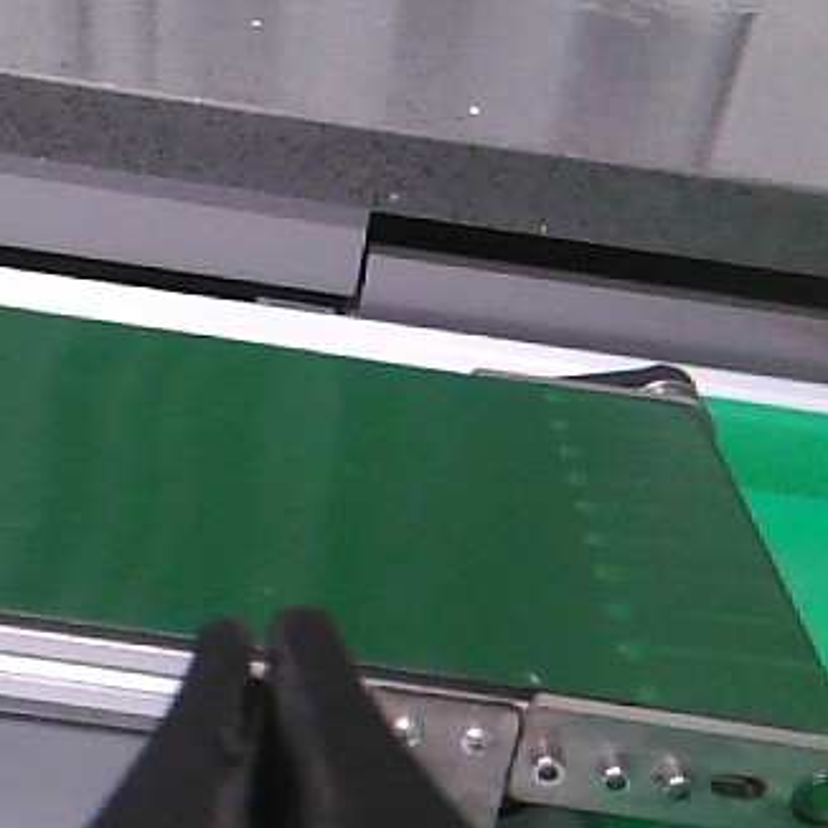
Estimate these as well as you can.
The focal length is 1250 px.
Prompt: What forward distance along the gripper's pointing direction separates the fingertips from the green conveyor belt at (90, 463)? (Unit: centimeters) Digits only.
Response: 20.8

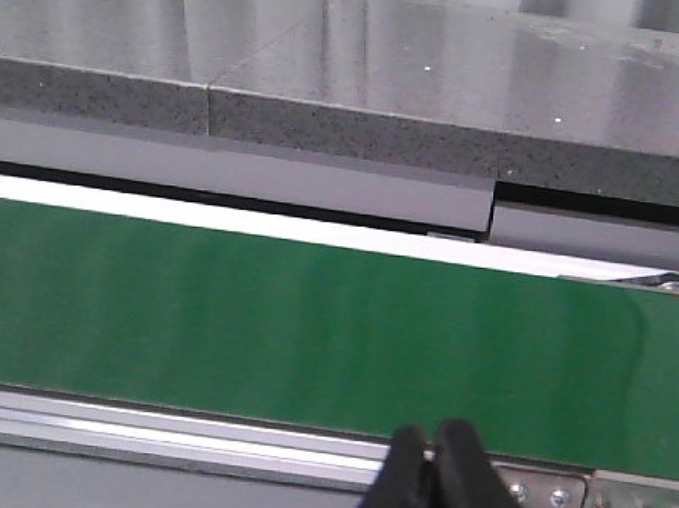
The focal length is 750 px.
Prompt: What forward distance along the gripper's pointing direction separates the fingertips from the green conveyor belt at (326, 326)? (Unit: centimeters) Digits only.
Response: 21.2

